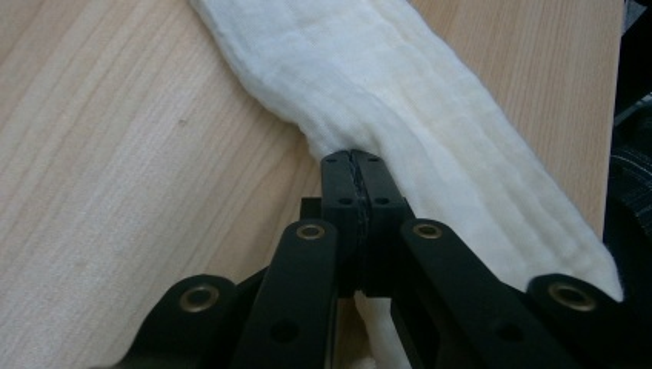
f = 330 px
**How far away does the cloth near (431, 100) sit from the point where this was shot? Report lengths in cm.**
11.7 centimeters

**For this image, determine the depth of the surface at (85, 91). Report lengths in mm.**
110 millimeters

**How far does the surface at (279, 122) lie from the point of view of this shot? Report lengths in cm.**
11.1 centimeters

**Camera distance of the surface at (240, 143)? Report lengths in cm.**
11.4 centimeters

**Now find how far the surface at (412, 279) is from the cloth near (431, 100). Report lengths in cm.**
7.2 centimeters

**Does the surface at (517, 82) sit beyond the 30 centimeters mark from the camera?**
no

